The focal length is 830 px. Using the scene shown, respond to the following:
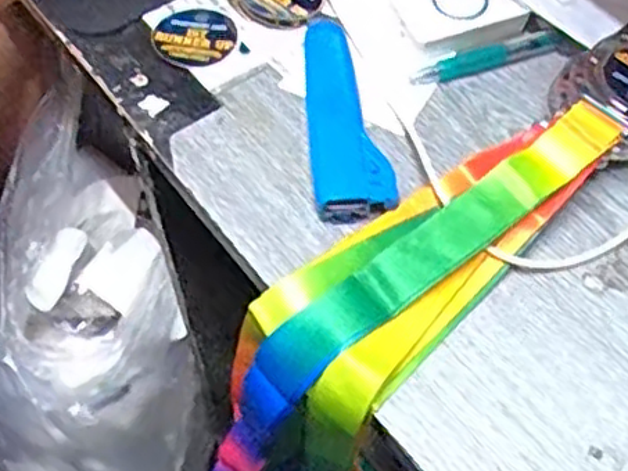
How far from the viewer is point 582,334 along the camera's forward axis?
14.55 inches

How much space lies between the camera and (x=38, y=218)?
0.697 meters

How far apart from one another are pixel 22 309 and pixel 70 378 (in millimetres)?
73

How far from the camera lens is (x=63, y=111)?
721 mm

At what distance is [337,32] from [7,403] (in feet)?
1.343

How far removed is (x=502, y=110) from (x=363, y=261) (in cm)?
13.2

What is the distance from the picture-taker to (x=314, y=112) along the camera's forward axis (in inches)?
16.73

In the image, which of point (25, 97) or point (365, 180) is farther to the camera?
point (25, 97)

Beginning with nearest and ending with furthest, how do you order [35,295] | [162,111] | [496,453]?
[496,453] < [162,111] < [35,295]

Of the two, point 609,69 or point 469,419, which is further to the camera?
point 609,69

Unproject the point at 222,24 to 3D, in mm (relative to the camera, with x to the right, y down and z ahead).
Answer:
(-53, -123, 482)

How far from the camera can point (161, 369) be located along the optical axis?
66.9cm

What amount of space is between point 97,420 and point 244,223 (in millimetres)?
310

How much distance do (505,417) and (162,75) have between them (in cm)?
25.9

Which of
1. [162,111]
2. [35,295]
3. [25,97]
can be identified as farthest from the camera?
[25,97]

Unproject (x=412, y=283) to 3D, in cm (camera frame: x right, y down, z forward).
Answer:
(4.4, 2.1, 36.6)

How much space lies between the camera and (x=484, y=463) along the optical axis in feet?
1.110

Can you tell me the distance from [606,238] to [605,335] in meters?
0.052

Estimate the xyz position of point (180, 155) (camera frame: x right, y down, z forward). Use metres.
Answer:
(-0.069, -0.041, 0.429)

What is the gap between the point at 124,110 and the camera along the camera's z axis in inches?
17.62

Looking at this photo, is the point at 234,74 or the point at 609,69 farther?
the point at 234,74

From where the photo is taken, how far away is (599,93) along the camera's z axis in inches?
16.34

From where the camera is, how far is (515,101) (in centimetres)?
44.9
